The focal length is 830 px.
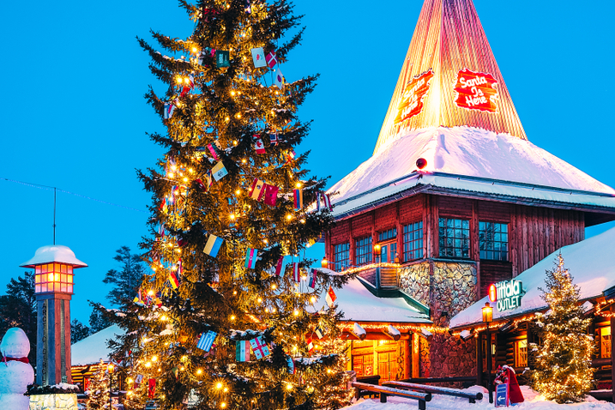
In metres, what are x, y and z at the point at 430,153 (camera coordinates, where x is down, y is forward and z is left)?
(-1.90, 30.22, -4.48)

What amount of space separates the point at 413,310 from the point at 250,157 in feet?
54.1

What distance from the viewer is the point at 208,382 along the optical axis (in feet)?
43.0

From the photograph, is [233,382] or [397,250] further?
[397,250]

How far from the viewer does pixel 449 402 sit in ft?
77.9

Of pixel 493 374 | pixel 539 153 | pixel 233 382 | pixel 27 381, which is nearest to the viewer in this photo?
pixel 233 382

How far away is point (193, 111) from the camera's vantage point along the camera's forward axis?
14260 millimetres

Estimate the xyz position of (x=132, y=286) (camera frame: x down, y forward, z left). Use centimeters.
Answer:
(624, 6464, 1342)

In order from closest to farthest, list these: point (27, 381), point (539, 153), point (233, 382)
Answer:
point (233, 382) < point (27, 381) < point (539, 153)

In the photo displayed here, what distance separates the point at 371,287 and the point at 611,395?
11.2 metres

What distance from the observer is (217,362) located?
13.4m

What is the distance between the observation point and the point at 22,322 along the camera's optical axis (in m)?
47.2

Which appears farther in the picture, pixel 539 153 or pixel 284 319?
pixel 539 153

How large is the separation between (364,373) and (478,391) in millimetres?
10004

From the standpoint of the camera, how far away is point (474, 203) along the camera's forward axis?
3006 cm

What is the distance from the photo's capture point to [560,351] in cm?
2151

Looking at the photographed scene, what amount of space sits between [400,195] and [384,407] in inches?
361

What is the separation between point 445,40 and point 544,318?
49.9 feet

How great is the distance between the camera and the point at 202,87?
47.3 ft

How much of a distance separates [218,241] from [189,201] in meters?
0.88

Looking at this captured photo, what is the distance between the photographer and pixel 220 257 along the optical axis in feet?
45.7

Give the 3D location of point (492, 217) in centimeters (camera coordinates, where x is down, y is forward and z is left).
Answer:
(46, 3043, -685)

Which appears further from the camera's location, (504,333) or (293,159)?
(504,333)
